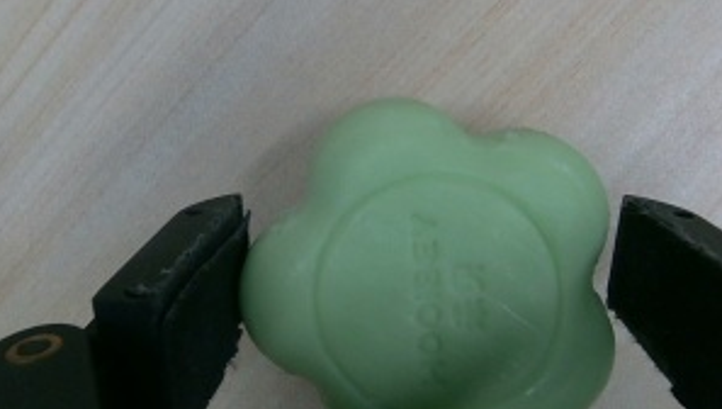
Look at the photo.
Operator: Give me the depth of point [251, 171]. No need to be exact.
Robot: 12 centimeters
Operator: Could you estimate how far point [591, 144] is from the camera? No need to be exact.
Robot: 11 centimeters
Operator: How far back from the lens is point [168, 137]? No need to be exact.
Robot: 12 centimeters
